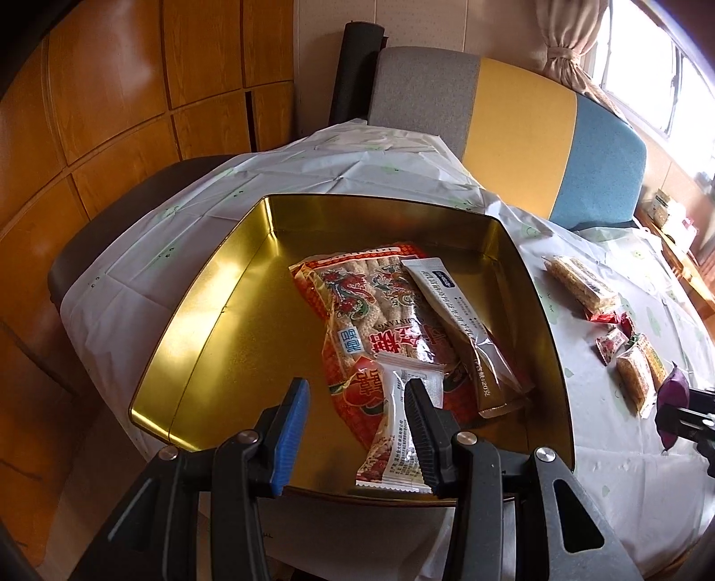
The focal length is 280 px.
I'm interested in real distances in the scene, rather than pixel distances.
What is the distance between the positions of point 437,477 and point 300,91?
1555 mm

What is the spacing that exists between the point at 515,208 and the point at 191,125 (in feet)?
3.225

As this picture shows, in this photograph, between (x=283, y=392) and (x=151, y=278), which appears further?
(x=151, y=278)

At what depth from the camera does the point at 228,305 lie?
0.806 ft

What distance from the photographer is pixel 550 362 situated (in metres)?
0.156

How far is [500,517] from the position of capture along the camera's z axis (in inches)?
1.72

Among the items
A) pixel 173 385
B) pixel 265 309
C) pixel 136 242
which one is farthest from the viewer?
pixel 136 242

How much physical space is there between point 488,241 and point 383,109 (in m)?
0.839

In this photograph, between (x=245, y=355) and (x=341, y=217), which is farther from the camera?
(x=341, y=217)

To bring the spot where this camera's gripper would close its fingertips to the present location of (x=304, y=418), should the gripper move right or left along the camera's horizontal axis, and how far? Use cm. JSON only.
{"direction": "left", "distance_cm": 2.0}

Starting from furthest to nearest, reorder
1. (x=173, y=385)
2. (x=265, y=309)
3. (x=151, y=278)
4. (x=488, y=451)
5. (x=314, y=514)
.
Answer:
(x=151, y=278) > (x=265, y=309) > (x=173, y=385) > (x=314, y=514) > (x=488, y=451)

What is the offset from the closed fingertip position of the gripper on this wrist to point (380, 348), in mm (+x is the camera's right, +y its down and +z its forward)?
(19, -8, 69)

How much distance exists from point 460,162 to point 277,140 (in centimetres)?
86.4

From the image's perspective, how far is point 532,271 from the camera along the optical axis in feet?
0.944

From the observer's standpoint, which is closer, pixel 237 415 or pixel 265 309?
pixel 237 415

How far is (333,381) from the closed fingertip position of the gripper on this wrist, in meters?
0.064

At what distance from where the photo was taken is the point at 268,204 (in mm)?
291

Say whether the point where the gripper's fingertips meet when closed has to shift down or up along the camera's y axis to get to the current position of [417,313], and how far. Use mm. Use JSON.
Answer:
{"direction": "up", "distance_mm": 34}

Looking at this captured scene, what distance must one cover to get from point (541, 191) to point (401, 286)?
88.6cm

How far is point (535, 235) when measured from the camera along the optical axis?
0.346 metres

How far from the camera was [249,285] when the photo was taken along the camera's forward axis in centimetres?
26.3

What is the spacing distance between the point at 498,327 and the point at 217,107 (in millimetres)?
1108

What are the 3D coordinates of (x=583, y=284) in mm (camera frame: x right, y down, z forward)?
(269, -33, 240)

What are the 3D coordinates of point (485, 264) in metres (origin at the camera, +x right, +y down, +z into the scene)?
(0.150, -0.055, 0.290)

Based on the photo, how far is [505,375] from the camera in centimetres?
17.6

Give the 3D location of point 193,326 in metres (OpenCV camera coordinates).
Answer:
(-0.132, 0.011, 0.197)

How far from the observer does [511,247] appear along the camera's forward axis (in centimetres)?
23.9
